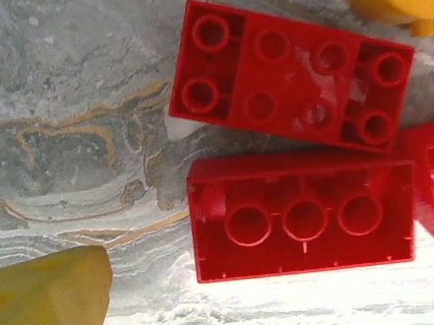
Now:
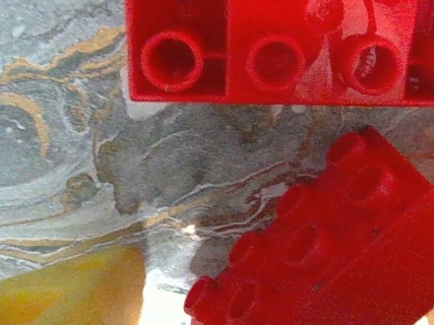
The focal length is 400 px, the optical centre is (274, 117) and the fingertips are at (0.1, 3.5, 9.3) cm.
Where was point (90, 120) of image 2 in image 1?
[143, 142]
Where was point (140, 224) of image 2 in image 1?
[175, 217]
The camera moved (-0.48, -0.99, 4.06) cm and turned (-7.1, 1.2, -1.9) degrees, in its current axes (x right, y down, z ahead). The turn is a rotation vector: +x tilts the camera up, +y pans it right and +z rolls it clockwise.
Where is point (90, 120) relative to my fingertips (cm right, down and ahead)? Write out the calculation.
In image 1: (143, 142)
Lens distortion: small
Corrected for the turn = (143, 142) rotated by (7.1, -1.2, 1.9) degrees = (134, 88)
Shift in x = 134 - 90 = 44 px
Pixels from centre = 134 - 274 = -140 px
Depth = (focal length * move right - pixels from centre * move ahead) / shift = (400 * (-0.48) - (-140) * 4.06) / 44 = (-192 - (-568.4)) / 44 = 376.4 / 44 = 8.6 cm
Right of the camera = (x - centre x) * depth / focal length = (90 - 274) * 8.6 / 400 = -4.0 cm
Down from the camera = (y - centre y) * depth / focal length = (120 - 117) * 8.6 / 400 = 0.1 cm
Offset = (right, down, depth) - fingertips = (-4.0, 0.1, 8.6) - (0.1, 3.5, 9.3) = (-4.1, -3.4, -0.7) cm
Between the fingers? no
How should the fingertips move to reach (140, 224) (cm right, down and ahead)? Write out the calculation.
In image 1: (175, 217)
Lens distortion: small
Corrected for the turn = (175, 217) rotated by (7.1, -1.2, 1.9) degrees = (166, 163)
Shift in y = 163 - 224 = -61 px
Pixels from centre = 163 - 117 = 46 px
Depth = (focal length * move down - pixels from centre * move ahead) / shift = (400 * (-0.99) - 46 * 4.06) / (-61) = (-396 - 186.76) / (-61) = -582.76 / (-61) = 9.6 cm
Right of the camera = (x - centre x) * depth / focal length = (140 - 274) * 9.6 / 400 = -3.2 cm
Down from the camera = (y - centre y) * depth / focal length = (224 - 117) * 9.6 / 400 = 2.6 cm
Offset = (right, down, depth) - fingertips = (-3.2, 2.6, 9.6) - (0.1, 3.5, 9.3) = (-3.3, -0.9, 0.3) cm
Between the fingers? maybe
